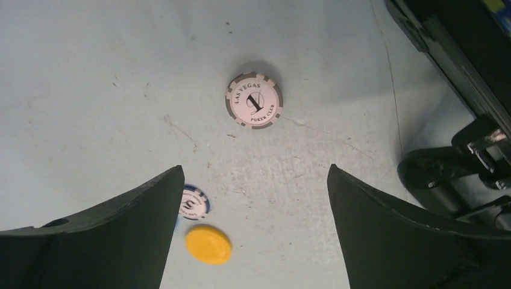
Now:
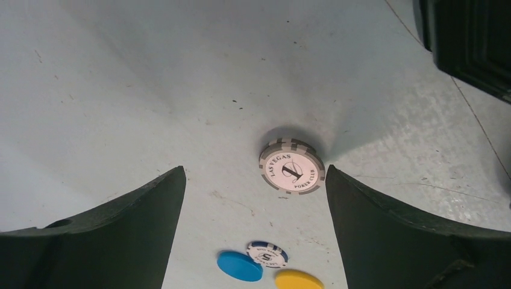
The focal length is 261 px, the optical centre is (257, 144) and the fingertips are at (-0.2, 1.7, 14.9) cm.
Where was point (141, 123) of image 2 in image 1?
[123, 18]
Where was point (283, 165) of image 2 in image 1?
[249, 94]
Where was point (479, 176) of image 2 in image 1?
[385, 143]
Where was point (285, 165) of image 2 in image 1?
[252, 94]
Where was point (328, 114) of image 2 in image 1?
[299, 59]
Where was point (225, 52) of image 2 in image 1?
out of view
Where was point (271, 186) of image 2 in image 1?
[229, 114]
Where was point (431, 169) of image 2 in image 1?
[356, 130]
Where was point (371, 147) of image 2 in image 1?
[320, 99]
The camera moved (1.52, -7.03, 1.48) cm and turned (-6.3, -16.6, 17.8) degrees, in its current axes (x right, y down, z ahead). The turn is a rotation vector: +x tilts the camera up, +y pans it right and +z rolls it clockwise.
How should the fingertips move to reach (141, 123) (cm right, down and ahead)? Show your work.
In image 1: (123, 18)
Lens distortion: small
Corrected for the turn = (123, 18) rotated by (6.3, 16.6, -17.8) degrees = (170, 32)
Disparity in y = 32 - 123 = -91 px
Pixels from centre = 32 - 144 = -112 px
Depth = (focal length × move down - pixels from centre × move ahead) / disparity = (261 × (-7.03) - (-112) × 1.48) / (-91) = (-1834.83 - (-165.76)) / (-91) = -1669.07 / (-91) = 18.3 cm
Right of the camera = (x - centre x) × depth / focal length = (141 - 257) × 18.3 / 261 = -8.1 cm
Down from the camera = (y - centre y) × depth / focal length = (123 - 144) × 18.3 / 261 = -1.5 cm
Offset = (right, down, depth) - fingertips = (-8.1, -1.5, 18.3) - (-0.2, 1.7, 14.9) = (-7.9, -3.2, 3.4) cm
Between the fingers? no
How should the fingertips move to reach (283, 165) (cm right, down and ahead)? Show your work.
In image 1: (249, 94)
Lens distortion: small
Corrected for the turn = (249, 94) rotated by (6.3, 16.6, -17.8) degrees = (305, 55)
Disparity in y = 55 - 165 = -110 px
Pixels from centre = 55 - 144 = -89 px
Depth = (focal length × move down - pixels from centre × move ahead) / disparity = (261 × (-7.03) - (-89) × 1.48) / (-110) = (-1834.83 - (-131.72)) / (-110) = -1703.11 / (-110) = 15.5 cm
Right of the camera = (x - centre x) × depth / focal length = (283 - 257) × 15.5 / 261 = 1.5 cm
Down from the camera = (y - centre y) × depth / focal length = (165 - 144) × 15.5 / 261 = 1.2 cm
Offset = (right, down, depth) - fingertips = (1.5, 1.2, 15.5) - (-0.2, 1.7, 14.9) = (1.7, -0.5, 0.6) cm
Between the fingers? maybe
